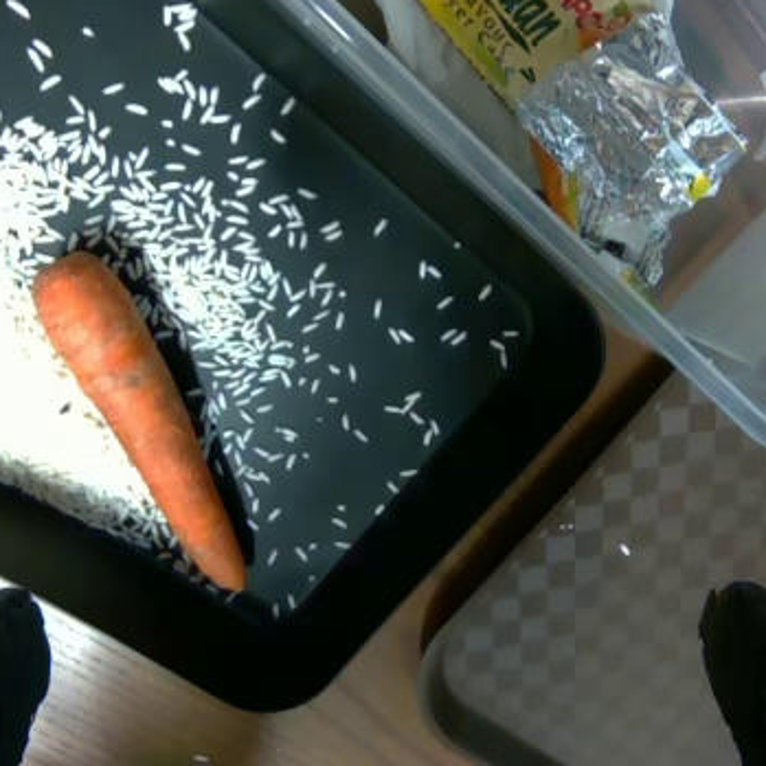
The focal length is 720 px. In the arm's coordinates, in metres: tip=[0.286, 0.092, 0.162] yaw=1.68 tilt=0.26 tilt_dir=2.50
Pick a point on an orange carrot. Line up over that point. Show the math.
Orange carrot: at (88, 317)
Where the gripper would land: (283, 341)
Error right in the image ≈ -0.061 m
Error up in the image ≈ 0.016 m
Image right, in the arm's axes = (cos(yaw), sin(yaw)) = (cos(1.68), sin(1.68)) = (-0.109, 0.994)
Image up, in the arm's axes = (-sin(yaw), cos(yaw)) = (-0.994, -0.109)
Move = error right × image right + error up × image up = -0.061 × (-0.109, 0.994) + 0.016 × (-0.994, -0.109) = (-0.009, -0.062) m
Goal = tip + move = (0.286, 0.092) + (-0.009, -0.062) = (0.277, 0.030) m
Length of the move = √((-0.009)² + (-0.062)²) = 0.063 m
Lined up to begin with (within 0.02 m)? 0.063 ≥ 0.02, so no
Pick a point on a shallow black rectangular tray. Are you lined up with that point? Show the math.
Shallow black rectangular tray: at (264, 659)
Where the gripper would land: (283, 341)
Error right in the image ≈ -0.011 m
Error up in the image ≈ -0.128 m
Image right, in the arm's axes = (cos(yaw), sin(yaw)) = (cos(1.68), sin(1.68)) = (-0.109, 0.994)
Image up, in the arm's axes = (-sin(yaw), cos(yaw)) = (-0.994, -0.109)
Move = error right × image right + error up × image up = -0.011 × (-0.109, 0.994) + (-0.128) × (-0.994, -0.109) = (0.128, 0.003) m
Goal = tip + move = (0.286, 0.092) + (0.128, 0.003) = (0.414, 0.095) m
Length of the move = √(0.128² + 0.003²) = 0.128 m
Lined up (within 0.02 m)? 0.128 ≥ 0.02, so no
